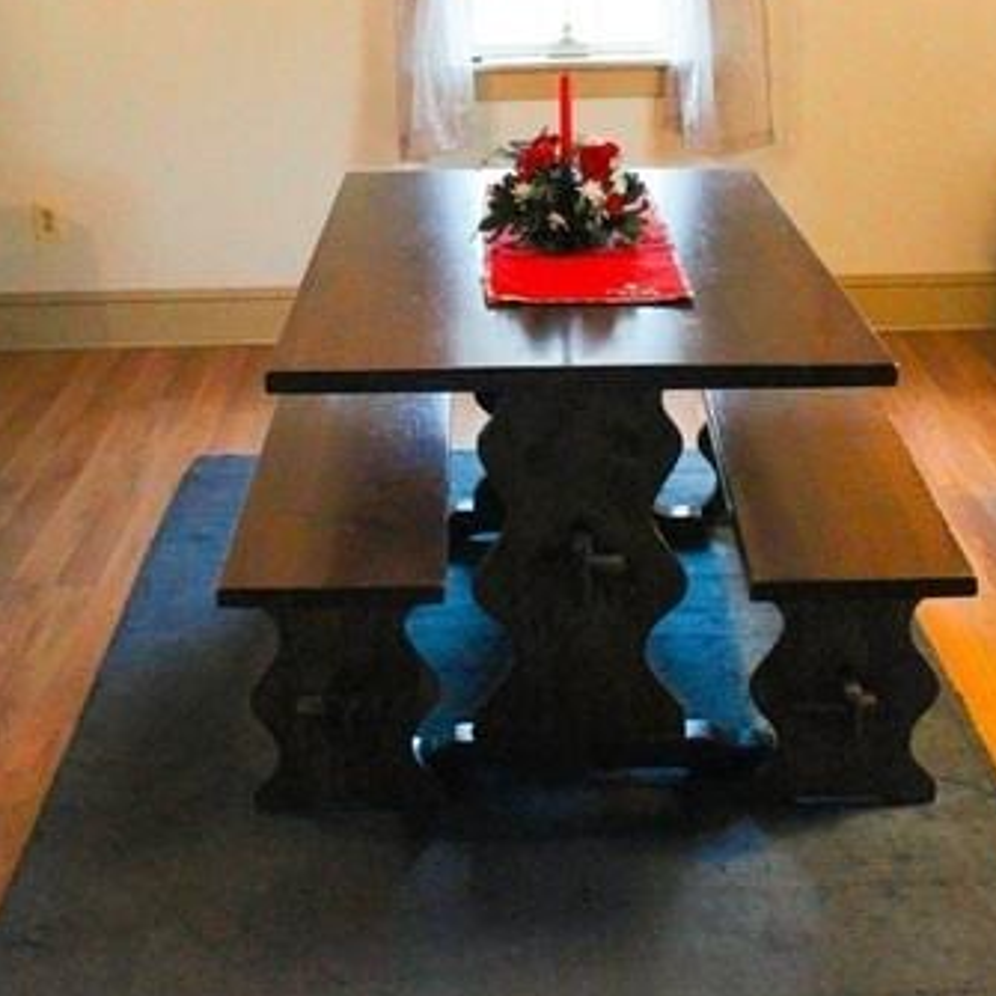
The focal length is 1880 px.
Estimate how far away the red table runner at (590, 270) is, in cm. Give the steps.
Edge pixels: (483, 262), (680, 261)
True size: about 35.1 cm
Apparent size = sqrt((680 - 483)^2 + (262 - 261)^2) = 197 px
Depth = focal length * true size / apparent size = 1880 * 35.1 / 197 = 335.0 cm
